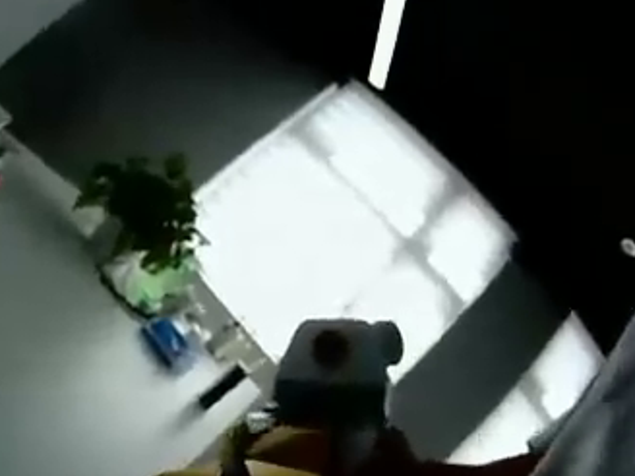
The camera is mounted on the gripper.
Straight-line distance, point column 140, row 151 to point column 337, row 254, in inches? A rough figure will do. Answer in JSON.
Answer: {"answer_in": 60}
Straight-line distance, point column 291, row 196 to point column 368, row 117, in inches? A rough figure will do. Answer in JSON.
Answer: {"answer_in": 35}
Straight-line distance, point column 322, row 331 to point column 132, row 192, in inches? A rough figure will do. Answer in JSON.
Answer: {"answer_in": 38}
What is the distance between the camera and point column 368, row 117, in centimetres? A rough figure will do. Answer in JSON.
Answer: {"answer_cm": 297}
